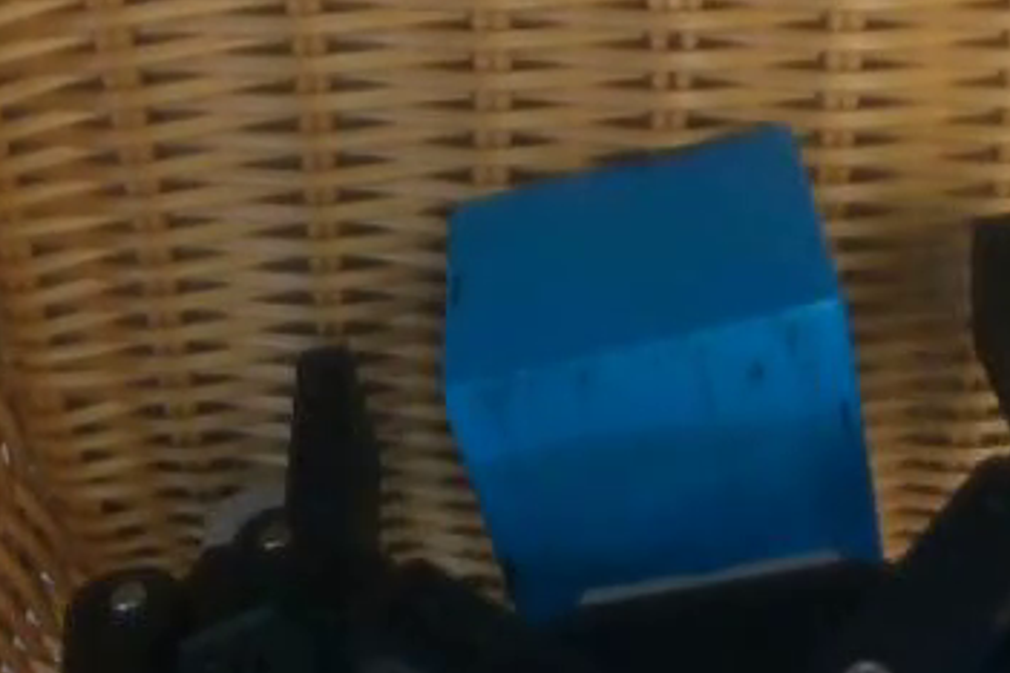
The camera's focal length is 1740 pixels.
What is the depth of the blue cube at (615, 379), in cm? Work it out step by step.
Physical size: about 5.0 cm
Opposite edges: (446, 409), (851, 338)
Apparent size = sqrt((851 - 446)^2 + (409 - 338)^2) = 411 px
Distance = focal length * physical size / apparent size = 1740 * 5.0 / 411 = 21.2 cm
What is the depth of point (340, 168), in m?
0.253
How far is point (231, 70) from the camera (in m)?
0.244
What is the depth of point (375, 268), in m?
0.262
